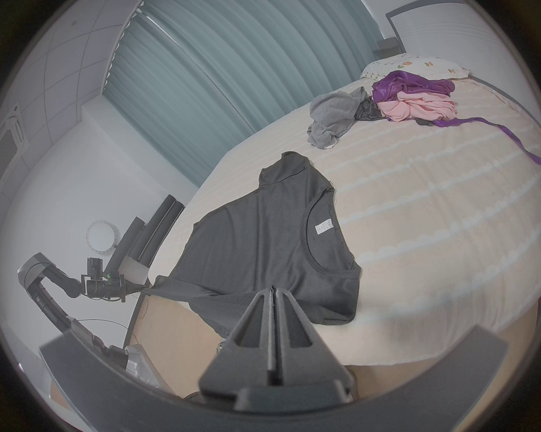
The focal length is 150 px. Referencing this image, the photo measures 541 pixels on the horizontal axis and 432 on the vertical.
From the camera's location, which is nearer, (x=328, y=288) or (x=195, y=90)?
(x=328, y=288)

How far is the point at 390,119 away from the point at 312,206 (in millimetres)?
374

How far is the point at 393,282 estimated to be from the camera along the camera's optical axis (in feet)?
0.448

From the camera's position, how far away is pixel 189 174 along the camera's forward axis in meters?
2.410

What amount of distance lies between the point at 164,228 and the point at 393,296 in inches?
103.08

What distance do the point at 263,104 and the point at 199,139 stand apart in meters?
1.035

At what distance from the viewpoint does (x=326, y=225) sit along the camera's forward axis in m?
0.251

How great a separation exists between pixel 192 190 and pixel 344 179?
2.849m

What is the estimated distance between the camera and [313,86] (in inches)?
43.52

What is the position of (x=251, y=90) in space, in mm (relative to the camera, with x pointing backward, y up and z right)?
(-1245, 1319, -198)

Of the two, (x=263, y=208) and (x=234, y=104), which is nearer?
(x=263, y=208)

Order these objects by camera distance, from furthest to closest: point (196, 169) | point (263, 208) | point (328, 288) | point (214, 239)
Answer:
point (196, 169), point (214, 239), point (263, 208), point (328, 288)

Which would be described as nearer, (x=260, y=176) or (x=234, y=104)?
(x=260, y=176)

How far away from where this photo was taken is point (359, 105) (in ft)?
1.224

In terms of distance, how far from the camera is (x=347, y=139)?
37.2 cm

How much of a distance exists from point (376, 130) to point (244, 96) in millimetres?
1552

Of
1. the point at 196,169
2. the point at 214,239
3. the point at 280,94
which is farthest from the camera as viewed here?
the point at 196,169

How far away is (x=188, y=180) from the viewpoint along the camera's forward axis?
2542mm

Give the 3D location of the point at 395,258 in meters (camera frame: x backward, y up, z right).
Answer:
(-0.151, -0.056, 0.164)

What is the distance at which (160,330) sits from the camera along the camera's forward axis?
1016 millimetres

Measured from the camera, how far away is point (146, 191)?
1910 mm

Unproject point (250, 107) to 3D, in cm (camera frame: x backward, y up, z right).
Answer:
(-139.3, 120.2, -21.2)

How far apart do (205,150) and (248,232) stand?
6.802 feet
